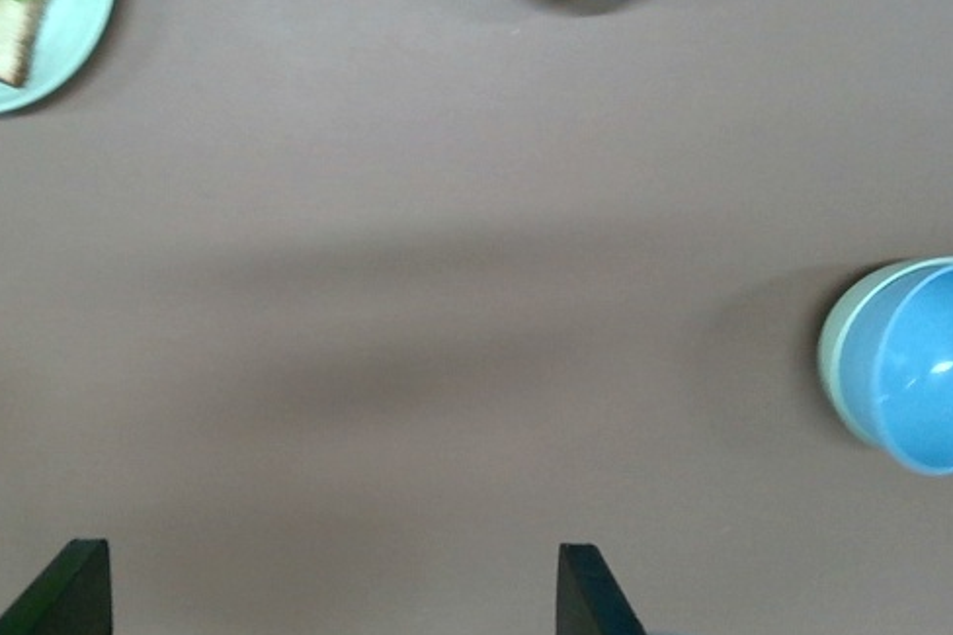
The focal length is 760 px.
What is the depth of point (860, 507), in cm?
56.6
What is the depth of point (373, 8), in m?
0.484
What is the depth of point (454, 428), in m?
0.546
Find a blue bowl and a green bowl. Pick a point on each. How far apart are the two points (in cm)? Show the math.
Blue bowl: at (932, 364), depth: about 52.5 cm
Green bowl: at (832, 356), depth: about 49.9 cm
Offset in the image plane: about 8.7 cm
Depth offset = 52.5 - 49.9 = 2.6 cm
Total distance = sqrt(offset in the image plane^2 + depth offset^2) = sqrt(8.7^2 + 2.6^2) = 9.1 cm
